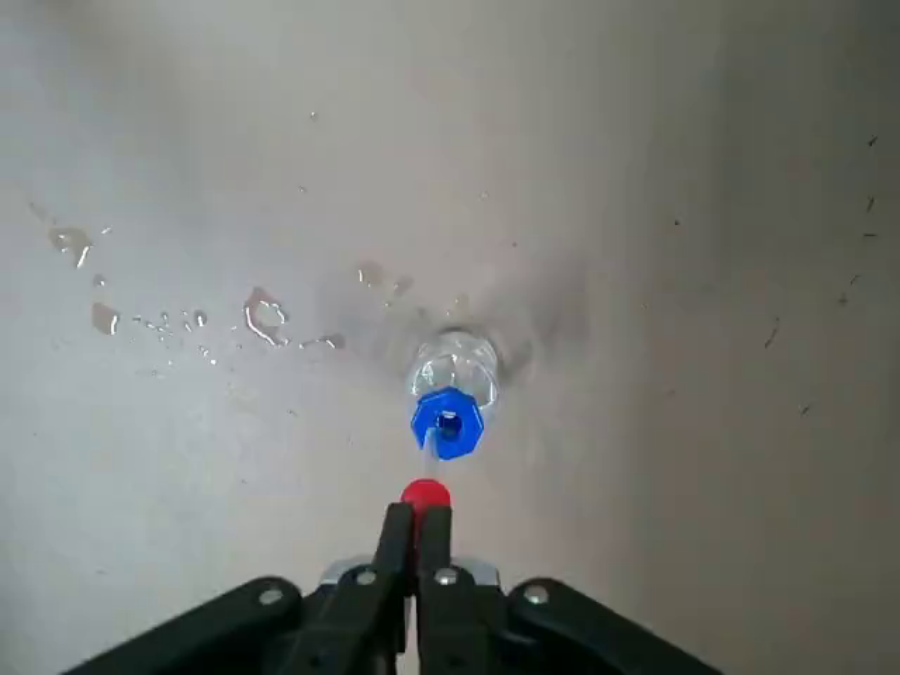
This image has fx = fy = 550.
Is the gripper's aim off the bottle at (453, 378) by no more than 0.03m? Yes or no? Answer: Yes
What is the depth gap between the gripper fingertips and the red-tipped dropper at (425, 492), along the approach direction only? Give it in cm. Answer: 0.7
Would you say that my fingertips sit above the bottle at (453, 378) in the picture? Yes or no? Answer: No
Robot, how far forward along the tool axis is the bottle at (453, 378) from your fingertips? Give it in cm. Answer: 14.0
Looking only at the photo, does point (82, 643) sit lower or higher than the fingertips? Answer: Lower
